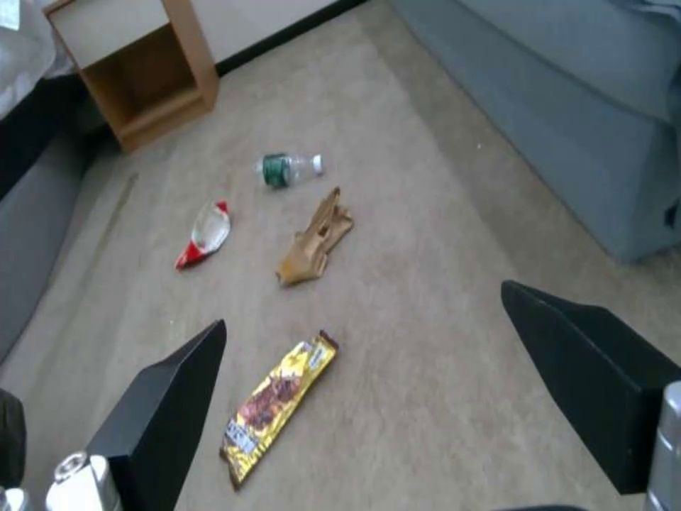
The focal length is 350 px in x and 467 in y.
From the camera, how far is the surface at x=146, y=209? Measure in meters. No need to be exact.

1.06 meters

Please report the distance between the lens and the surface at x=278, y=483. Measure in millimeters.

454 millimeters

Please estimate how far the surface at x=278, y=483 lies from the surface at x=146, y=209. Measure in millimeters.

856 millimeters

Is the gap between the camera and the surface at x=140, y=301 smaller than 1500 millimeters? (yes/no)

yes

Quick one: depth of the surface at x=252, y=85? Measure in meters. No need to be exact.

1.42 meters

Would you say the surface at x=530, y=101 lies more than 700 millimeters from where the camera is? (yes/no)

no

